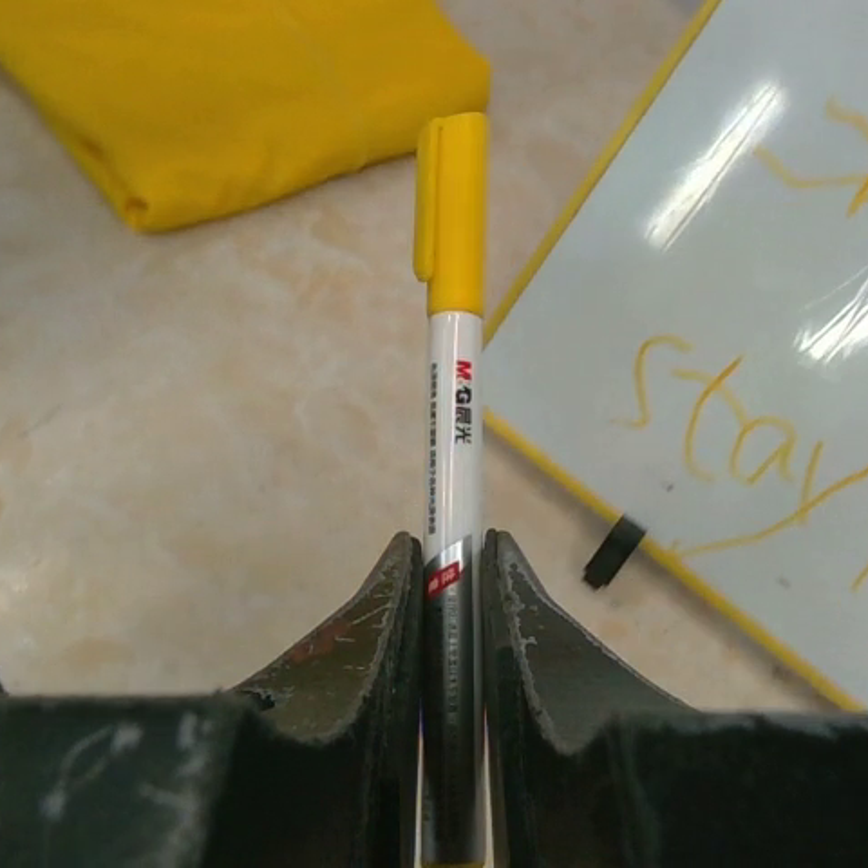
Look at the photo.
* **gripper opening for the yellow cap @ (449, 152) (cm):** 1.3
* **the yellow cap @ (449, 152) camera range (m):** 0.145
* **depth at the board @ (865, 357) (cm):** 31.2
